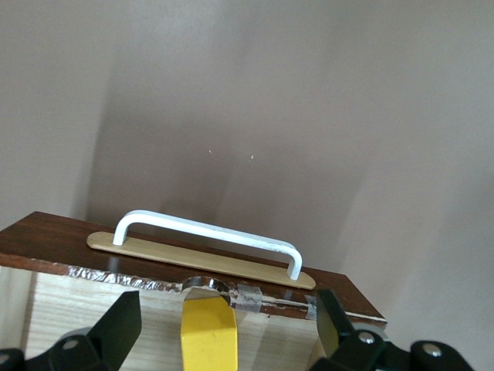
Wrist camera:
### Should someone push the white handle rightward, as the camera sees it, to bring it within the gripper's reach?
Yes.

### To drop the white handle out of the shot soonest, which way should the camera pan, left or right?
Right.

